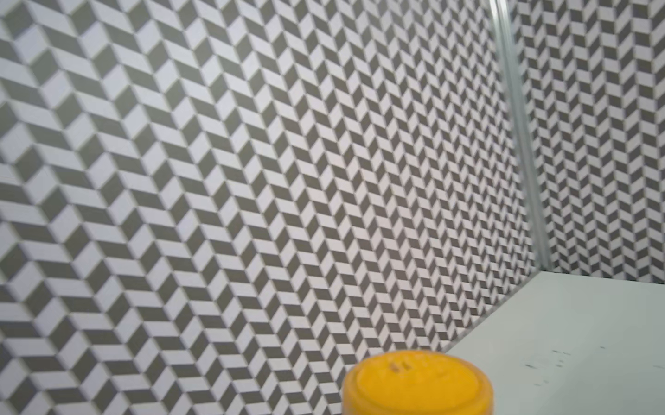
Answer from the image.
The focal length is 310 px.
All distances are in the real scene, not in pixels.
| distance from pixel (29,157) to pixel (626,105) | 32.8 in. |
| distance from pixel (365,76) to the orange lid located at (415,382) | 20.6 in. |
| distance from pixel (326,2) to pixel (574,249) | 27.0 in. |
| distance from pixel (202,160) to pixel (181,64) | 4.2 in. |
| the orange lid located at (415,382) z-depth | 2.3 in. |
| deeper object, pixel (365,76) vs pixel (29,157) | Pixel (365,76). |
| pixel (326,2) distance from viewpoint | 20.0 in. |
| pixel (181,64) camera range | 17.4 in. |
